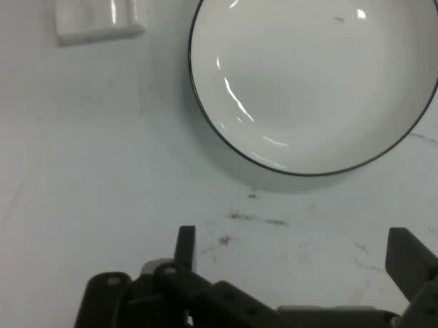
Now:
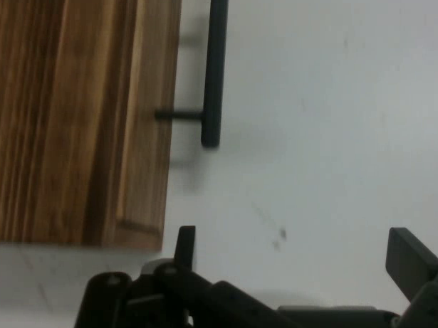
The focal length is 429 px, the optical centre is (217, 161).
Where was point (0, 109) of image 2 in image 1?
out of view
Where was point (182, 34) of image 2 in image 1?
out of view
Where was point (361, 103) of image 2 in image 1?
out of view
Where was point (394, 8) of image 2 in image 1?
out of view
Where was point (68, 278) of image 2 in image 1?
out of view
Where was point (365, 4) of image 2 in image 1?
out of view
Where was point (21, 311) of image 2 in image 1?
out of view
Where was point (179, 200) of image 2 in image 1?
out of view
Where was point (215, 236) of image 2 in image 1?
out of view
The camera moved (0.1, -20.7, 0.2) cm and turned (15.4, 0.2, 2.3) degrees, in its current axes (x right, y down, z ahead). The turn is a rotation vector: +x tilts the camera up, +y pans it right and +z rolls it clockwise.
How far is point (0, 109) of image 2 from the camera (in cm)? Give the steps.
In image 1: out of view, so can't triangulate
Depth: about 29.6 cm
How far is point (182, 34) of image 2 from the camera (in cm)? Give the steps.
In image 1: out of view, so can't triangulate
Depth: about 44.8 cm
